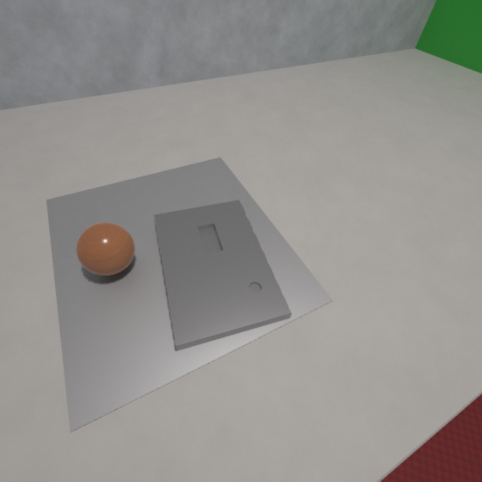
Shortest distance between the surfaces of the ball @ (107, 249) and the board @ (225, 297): 3.2 centimetres
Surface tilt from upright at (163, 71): 0°
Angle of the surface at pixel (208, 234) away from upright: 90°
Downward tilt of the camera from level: 50°
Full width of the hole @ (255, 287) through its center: 1.6 centimetres
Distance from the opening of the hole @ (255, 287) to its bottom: 0.5 centimetres
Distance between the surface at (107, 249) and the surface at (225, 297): 14.9 centimetres
